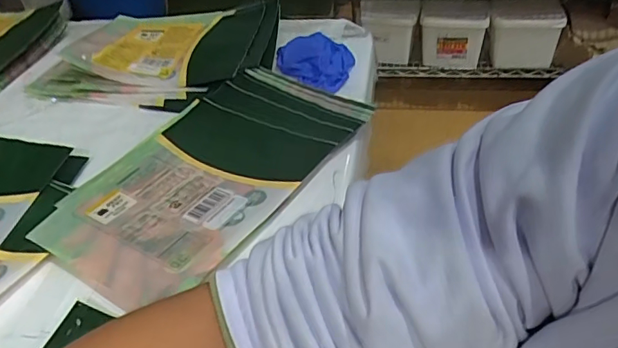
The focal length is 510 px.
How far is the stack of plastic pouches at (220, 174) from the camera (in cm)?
49.1
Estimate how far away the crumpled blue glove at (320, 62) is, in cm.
59.0
